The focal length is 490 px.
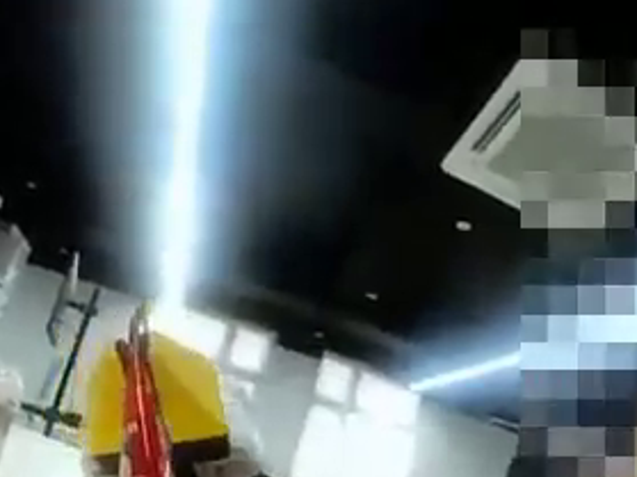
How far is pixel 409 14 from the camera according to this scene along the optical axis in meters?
1.82

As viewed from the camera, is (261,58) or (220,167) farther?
(220,167)

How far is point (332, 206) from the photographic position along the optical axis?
308.3 cm

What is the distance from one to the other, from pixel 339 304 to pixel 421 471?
2.08 metres

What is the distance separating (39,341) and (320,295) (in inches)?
105.04

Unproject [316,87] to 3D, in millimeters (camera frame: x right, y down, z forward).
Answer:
(24, -734, 2286)

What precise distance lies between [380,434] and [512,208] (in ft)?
9.93

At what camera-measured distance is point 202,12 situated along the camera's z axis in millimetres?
1942

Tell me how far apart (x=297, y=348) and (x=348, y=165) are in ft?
8.84

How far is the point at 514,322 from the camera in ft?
11.99

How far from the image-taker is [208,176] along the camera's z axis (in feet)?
10.08

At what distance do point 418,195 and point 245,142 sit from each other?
1030mm

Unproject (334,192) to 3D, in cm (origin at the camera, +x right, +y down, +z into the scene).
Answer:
(10.4, -28.0, 296.5)

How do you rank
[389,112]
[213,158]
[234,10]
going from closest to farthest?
[234,10] < [389,112] < [213,158]

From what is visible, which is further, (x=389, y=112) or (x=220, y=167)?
(x=220, y=167)

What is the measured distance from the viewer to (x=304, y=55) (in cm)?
212.6

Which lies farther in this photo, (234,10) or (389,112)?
(389,112)

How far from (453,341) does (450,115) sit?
8.362 ft

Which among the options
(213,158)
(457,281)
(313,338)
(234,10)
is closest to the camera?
(234,10)

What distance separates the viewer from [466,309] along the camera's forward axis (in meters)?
3.71

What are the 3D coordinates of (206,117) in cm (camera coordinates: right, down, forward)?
(-58.0, -68.7, 258.9)

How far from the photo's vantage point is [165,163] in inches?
118.49

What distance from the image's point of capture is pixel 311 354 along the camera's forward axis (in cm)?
490.4
